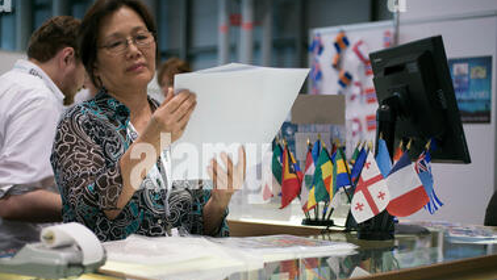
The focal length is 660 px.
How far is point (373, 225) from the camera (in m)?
1.949
